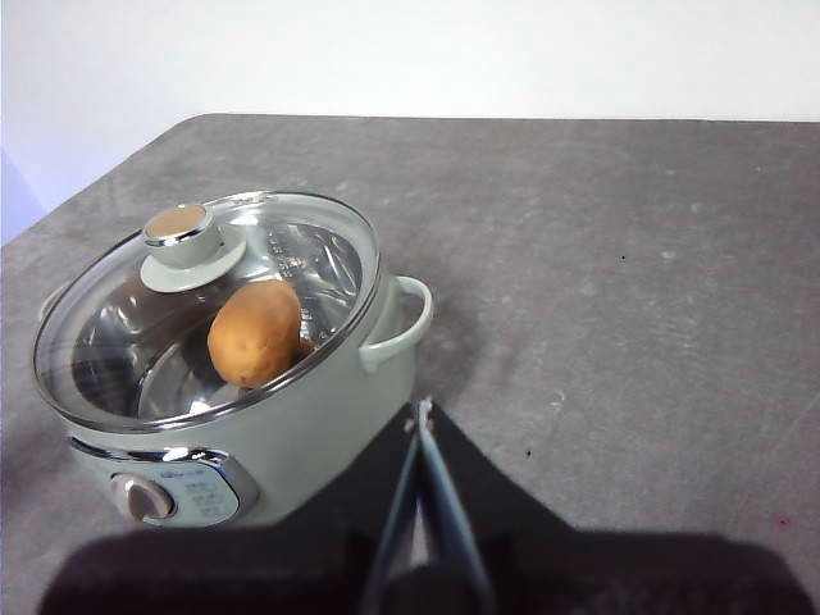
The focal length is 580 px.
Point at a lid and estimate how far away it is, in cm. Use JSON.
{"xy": [121, 346], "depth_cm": 44.7}
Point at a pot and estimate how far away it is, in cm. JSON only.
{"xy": [188, 449], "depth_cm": 32.6}
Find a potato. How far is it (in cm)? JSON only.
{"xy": [254, 346], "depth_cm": 41.6}
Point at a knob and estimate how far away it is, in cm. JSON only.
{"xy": [141, 499], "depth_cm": 34.0}
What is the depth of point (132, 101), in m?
1.11
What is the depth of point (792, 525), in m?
0.35
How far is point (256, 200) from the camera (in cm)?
46.6
